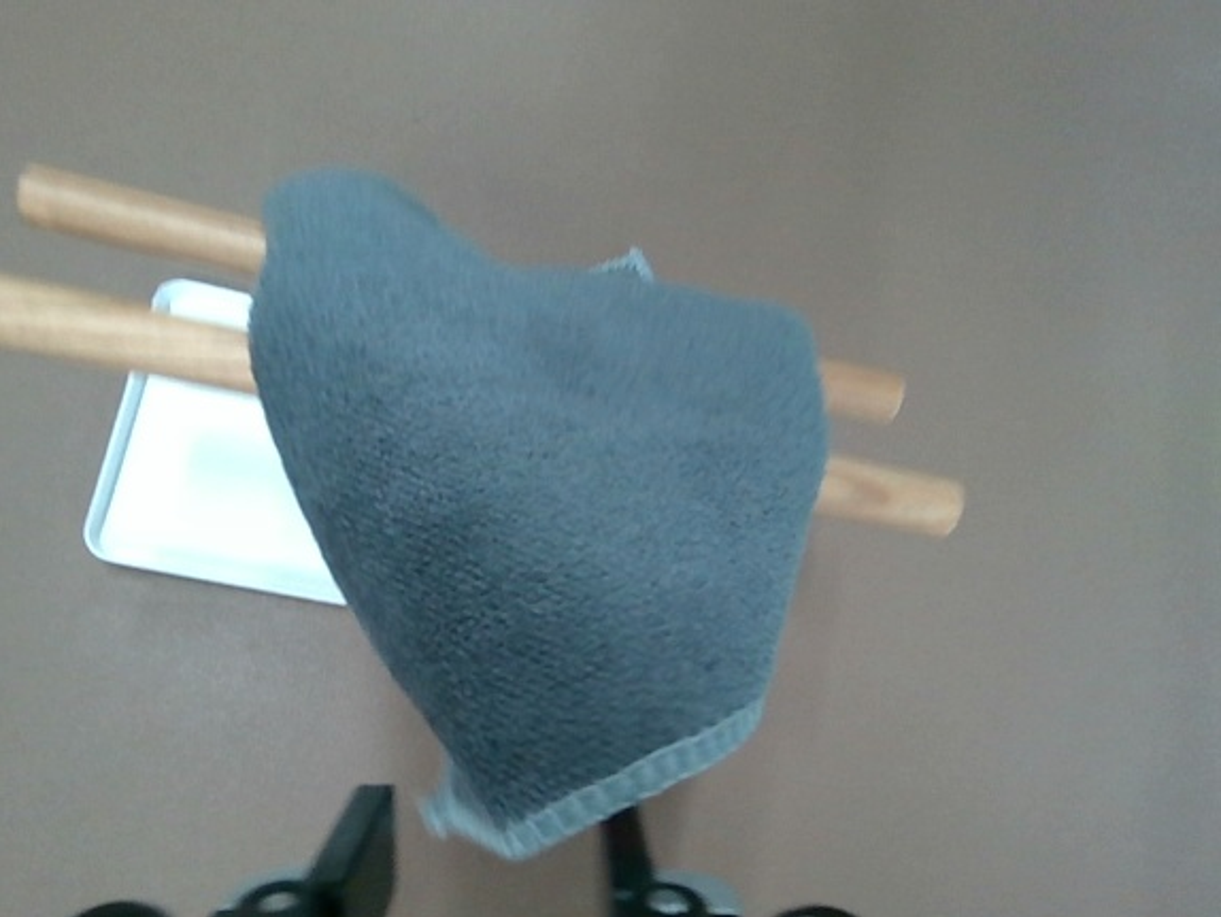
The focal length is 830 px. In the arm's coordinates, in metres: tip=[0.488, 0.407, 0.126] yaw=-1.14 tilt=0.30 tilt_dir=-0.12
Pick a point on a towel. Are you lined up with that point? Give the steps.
Towel: pixel (556, 467)
Going straight down, the gripper lands at: (495, 831)
Offset right in the picture ≈ 0.006 m
Offset up in the picture ≈ 0.064 m
Picture right, in the arm's axes = (cos(yaw), sin(yaw)) = (cos(-1.14), sin(-1.14)) = (0.418, -0.909)
Picture up, in the arm's axes = (-sin(yaw), cos(yaw)) = (0.909, 0.418)
Move = offset right × picture right + offset up × picture up = 0.006 × (0.418, -0.909) + 0.064 × (0.909, 0.418) = (0.061, 0.021) m
Target = tip + move = (0.488, 0.407) + (0.061, 0.021) = (0.549, 0.428) m
Distance to move = √(0.061² + 0.021²) = 0.065 m
Lined up (within 0.02 m)? 0.065 ≥ 0.02, so no
